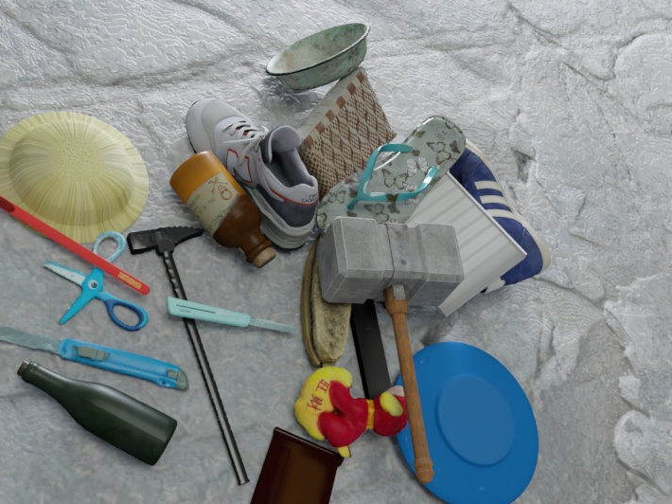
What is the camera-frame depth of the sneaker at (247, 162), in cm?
110.3
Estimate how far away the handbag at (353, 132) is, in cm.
119.0
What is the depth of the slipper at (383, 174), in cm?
114.8
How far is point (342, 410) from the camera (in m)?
1.00
